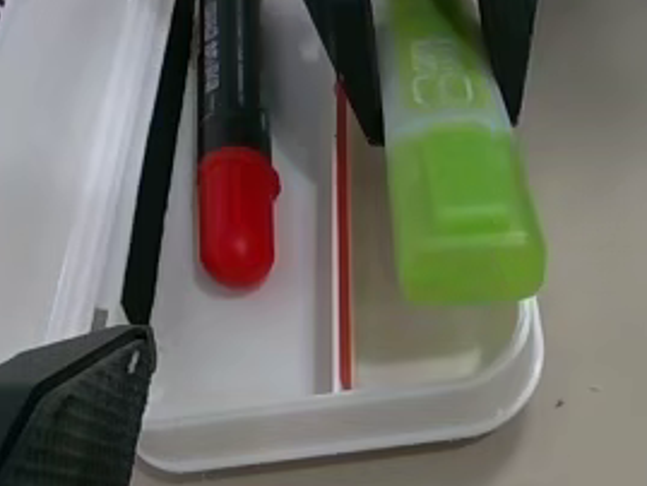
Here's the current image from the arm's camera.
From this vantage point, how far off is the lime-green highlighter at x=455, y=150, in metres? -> roughly 0.177 m
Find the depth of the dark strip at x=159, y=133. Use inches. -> roughly 9.6 in
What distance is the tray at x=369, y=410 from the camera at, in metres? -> roughly 0.171 m
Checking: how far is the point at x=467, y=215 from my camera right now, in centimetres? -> roughly 16.5 cm
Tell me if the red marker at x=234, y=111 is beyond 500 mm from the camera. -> nope
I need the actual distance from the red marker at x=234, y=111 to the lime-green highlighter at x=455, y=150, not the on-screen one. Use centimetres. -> roughly 7.4 cm
